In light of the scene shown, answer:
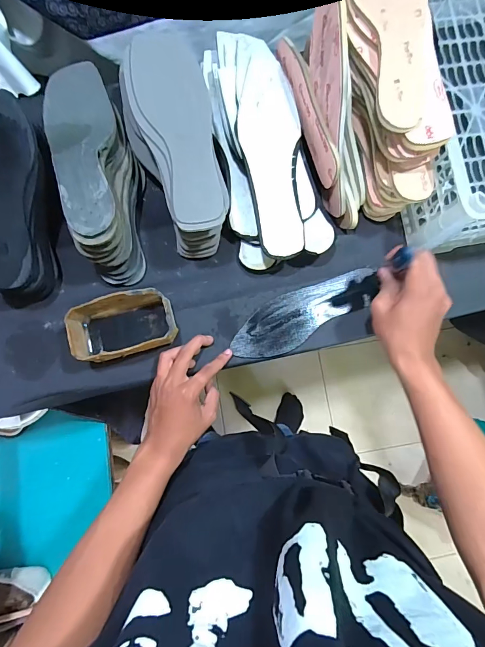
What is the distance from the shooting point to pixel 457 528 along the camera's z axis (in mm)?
350

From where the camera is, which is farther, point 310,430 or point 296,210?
point 310,430

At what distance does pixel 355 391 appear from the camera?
1.330m

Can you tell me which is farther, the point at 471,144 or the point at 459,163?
the point at 471,144

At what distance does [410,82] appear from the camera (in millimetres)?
403

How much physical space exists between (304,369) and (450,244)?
86.0cm

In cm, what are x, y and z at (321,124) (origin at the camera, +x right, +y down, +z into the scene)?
(10.2, -25.6, 47.3)

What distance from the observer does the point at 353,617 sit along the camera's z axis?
0.230 metres

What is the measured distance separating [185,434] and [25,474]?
1.574 feet

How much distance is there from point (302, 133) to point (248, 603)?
0.530m

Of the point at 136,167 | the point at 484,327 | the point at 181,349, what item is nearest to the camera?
the point at 181,349

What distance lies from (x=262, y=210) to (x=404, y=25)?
0.821ft

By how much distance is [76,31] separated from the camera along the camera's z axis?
0.596 m

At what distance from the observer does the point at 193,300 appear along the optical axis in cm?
53.3

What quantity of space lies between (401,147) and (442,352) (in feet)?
3.758

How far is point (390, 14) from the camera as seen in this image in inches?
16.08

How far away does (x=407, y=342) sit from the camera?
1.395ft

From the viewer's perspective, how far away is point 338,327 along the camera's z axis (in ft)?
1.765

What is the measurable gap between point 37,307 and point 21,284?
0.247ft

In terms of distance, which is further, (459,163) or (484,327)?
(484,327)

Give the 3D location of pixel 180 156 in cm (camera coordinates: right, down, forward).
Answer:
(-7.6, -20.5, 45.0)

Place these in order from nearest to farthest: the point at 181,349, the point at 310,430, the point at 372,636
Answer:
the point at 372,636 < the point at 181,349 < the point at 310,430

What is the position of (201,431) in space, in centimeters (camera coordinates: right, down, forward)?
(-5.4, 14.2, 48.5)
